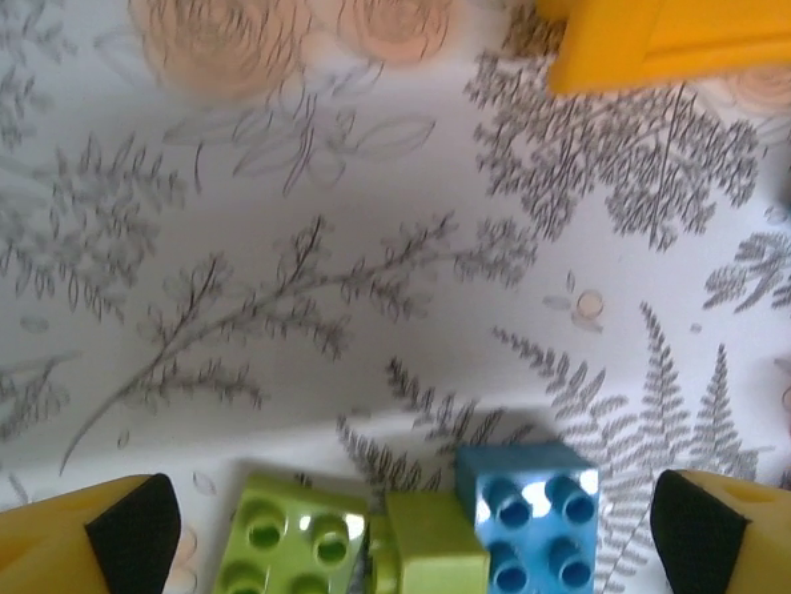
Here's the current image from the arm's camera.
Question: does the gripper's pointing line pass within 2 cm of the blue lego @ <527, 498>
a. Yes
b. No
Answer: b. No

Question: Vertical misalignment, gripper frame, to the orange container @ <631, 36>: how much and which way?
a. 8 cm down
b. 8 cm up
Answer: b. 8 cm up

Question: How far is it from the fingertips to the lime green lego @ <297, 536>?
a. 29 cm
b. 5 cm
c. 16 cm
d. 9 cm
Answer: b. 5 cm

Question: Is the orange container @ <631, 36> left or right of the gripper, and by how much?
a. 4 cm right
b. 4 cm left
Answer: a. 4 cm right

Question: Does the TCP fall short of the blue lego @ <527, 498> after 4 cm along its heading?
a. No
b. Yes
Answer: a. No

